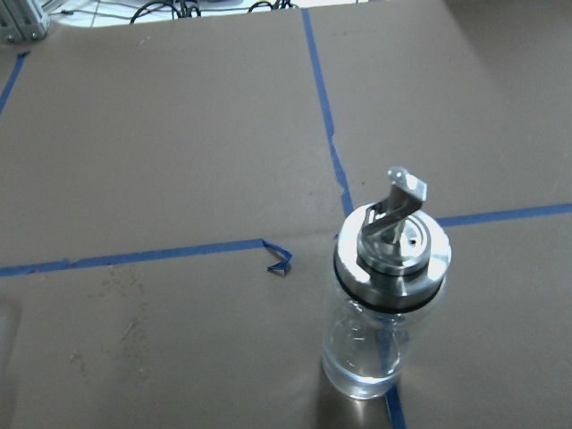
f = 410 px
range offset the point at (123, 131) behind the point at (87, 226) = 76 millimeters.
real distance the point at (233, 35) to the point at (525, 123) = 394 millimeters.
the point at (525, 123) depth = 463 millimeters.
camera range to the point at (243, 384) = 311 millimeters.
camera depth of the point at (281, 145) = 456 millimeters.
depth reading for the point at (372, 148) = 448 millimeters.
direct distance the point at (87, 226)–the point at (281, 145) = 214 millimeters.
